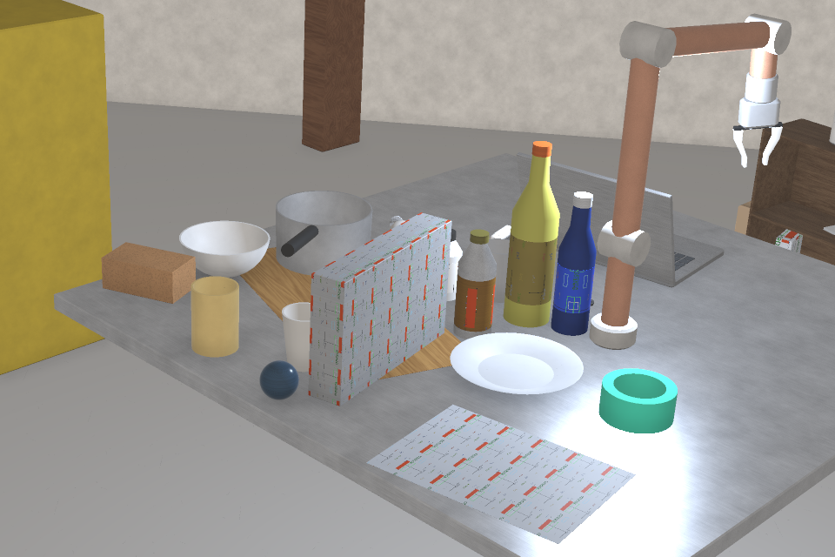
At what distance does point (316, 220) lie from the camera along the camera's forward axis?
258.9 centimetres

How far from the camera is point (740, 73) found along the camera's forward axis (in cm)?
534.1

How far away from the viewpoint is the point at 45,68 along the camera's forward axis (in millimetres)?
3309

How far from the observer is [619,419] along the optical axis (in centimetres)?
202.1

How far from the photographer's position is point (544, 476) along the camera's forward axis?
1.900m

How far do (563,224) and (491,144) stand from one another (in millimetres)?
2792

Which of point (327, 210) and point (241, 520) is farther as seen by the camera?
point (241, 520)

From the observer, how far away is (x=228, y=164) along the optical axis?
4.981 metres

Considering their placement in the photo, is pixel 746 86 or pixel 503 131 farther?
pixel 503 131

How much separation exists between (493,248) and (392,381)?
40.5cm

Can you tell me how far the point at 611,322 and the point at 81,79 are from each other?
167.8 centimetres

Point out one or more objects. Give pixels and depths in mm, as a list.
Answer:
- mug (215, 316): 2135 mm

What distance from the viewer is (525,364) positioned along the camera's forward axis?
86.13 inches

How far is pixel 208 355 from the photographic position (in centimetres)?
216.2

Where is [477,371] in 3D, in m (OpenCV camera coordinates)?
(0.092, 0.140, 2.157)

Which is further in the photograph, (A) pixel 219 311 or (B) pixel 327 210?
(B) pixel 327 210

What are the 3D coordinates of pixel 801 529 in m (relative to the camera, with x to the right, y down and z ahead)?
(0.825, 0.539, 3.063)

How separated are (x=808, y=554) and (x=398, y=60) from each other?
2.952 metres
